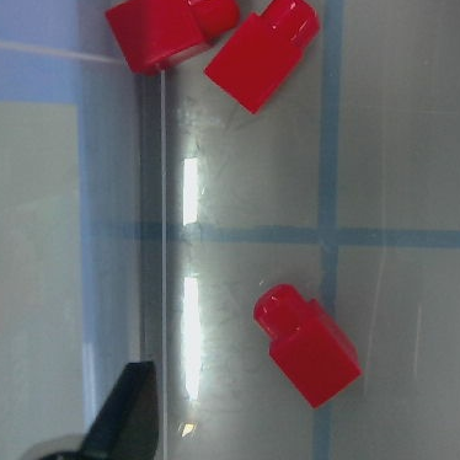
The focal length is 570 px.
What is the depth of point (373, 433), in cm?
32.4
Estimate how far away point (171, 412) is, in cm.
32.3
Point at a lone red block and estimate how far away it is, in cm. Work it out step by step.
Location: (311, 343)
Endpoints: (264, 294), (343, 388)
Size in pixels = √((343 − 264)² + (388 − 294)²) = 123 px
Real size ≈ 6.1 cm
Depth = focal length × real size ÷ size in pixels = 570 × 6.1 ÷ 123 = 28.3 cm
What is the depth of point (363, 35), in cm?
29.8
